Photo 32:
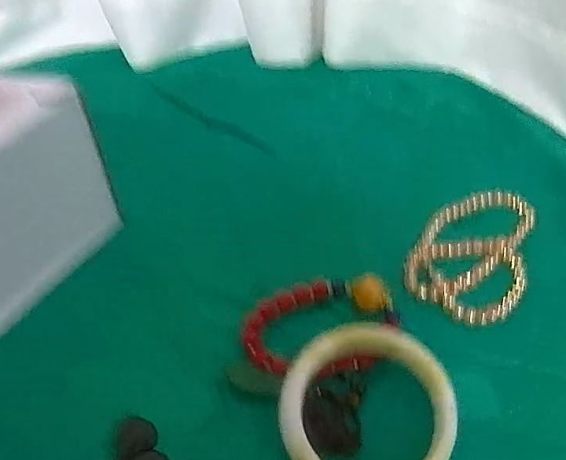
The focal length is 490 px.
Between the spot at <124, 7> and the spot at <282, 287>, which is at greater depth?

The spot at <124, 7>.

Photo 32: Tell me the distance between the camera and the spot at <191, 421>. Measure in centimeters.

Around 18.7cm.

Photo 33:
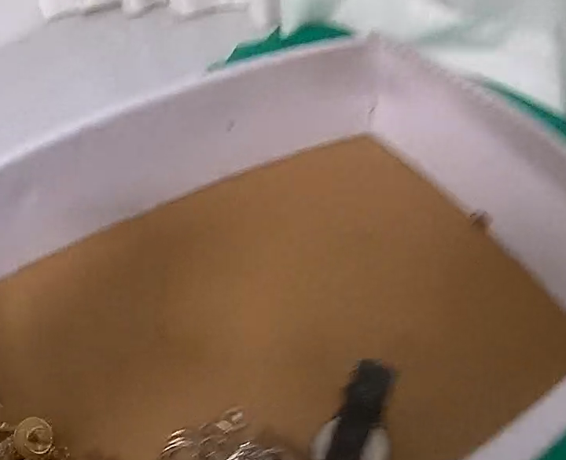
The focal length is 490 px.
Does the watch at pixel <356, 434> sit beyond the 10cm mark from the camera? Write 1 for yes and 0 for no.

1

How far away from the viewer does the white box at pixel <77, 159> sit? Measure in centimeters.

Around 31.4cm.

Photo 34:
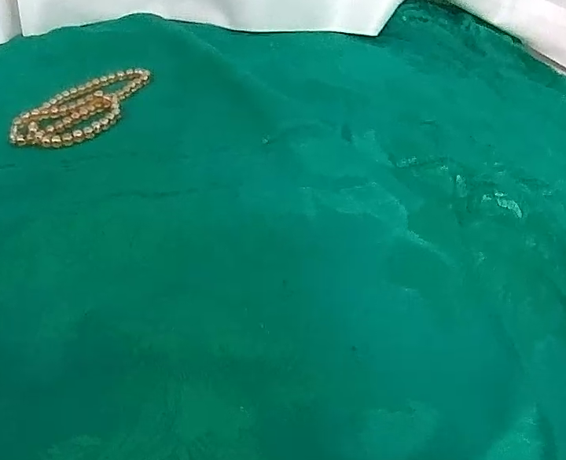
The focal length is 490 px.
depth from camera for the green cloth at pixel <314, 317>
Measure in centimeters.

Around 18.1cm.

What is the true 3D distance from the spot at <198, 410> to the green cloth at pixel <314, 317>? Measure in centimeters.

Around 5.8cm.

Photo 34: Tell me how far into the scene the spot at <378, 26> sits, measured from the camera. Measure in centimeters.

Around 48.6cm.

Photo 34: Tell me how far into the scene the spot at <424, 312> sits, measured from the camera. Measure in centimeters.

Around 18.8cm.

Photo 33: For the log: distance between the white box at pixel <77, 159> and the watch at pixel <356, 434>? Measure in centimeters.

Around 25.3cm.

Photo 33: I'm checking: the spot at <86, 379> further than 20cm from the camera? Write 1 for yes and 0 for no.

1

